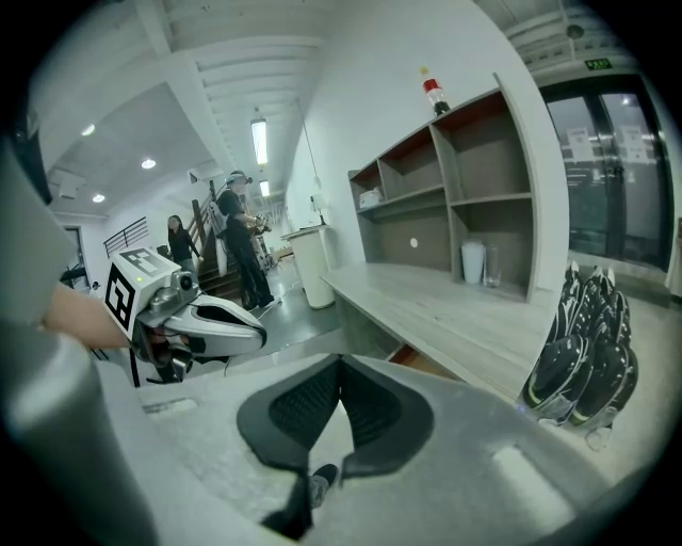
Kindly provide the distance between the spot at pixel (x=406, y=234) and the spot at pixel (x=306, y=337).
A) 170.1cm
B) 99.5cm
B
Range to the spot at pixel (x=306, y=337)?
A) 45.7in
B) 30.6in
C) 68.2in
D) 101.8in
A
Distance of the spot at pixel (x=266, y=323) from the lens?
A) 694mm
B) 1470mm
B
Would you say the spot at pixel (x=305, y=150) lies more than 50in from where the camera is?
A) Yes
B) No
A
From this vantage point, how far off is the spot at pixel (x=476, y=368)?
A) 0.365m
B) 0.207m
B
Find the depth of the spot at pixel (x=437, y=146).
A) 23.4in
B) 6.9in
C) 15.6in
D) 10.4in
C
